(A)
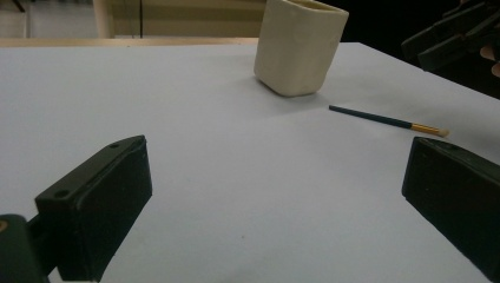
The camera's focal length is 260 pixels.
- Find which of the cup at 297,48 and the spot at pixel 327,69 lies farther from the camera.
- It would be the spot at pixel 327,69.
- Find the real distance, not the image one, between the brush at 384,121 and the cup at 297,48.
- I'd say 0.150 meters.
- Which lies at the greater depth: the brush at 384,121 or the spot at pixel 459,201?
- the brush at 384,121
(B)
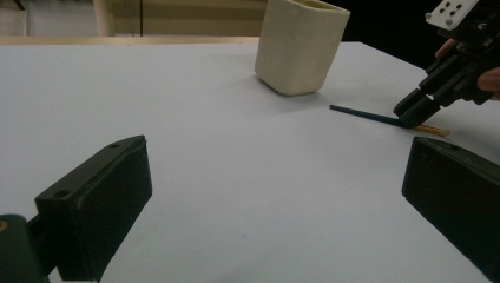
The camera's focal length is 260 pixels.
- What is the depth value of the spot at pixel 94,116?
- Somewhere near 0.229 meters.
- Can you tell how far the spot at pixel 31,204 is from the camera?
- I'd say 0.153 meters.
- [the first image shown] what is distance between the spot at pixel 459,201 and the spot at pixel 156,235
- They're about 0.149 meters apart.
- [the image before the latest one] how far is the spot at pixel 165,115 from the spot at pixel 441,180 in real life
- Looks like 0.231 meters.
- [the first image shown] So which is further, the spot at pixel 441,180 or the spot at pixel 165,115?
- The spot at pixel 165,115 is further.
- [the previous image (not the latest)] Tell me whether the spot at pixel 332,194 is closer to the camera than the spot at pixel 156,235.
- Nope
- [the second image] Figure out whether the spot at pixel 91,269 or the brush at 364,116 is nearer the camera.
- The spot at pixel 91,269 is closer to the camera.
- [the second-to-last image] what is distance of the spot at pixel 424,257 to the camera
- I'd estimate 0.178 meters.
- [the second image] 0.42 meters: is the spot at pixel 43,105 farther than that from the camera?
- Nope
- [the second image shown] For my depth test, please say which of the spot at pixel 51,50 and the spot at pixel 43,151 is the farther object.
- I think the spot at pixel 51,50.
